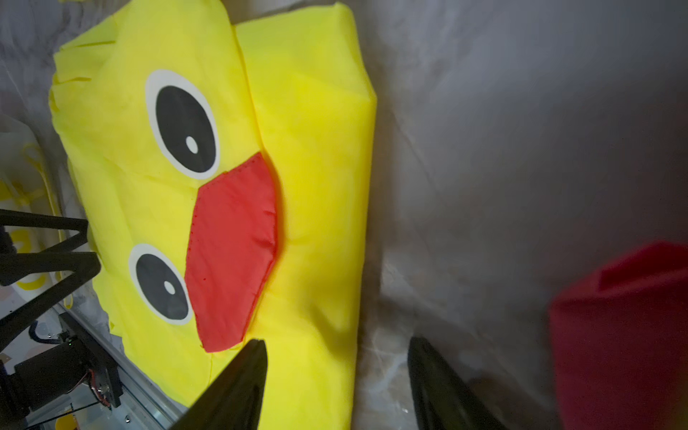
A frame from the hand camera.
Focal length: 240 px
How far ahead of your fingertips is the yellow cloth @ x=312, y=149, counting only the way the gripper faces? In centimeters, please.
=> 3 centimeters
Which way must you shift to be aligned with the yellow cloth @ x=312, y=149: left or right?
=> Left
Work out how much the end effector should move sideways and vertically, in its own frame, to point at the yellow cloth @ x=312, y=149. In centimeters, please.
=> Left: 1 centimeter / up: 7 centimeters
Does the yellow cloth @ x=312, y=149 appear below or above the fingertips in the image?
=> Above
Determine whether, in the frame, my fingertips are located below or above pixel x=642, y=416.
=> Above
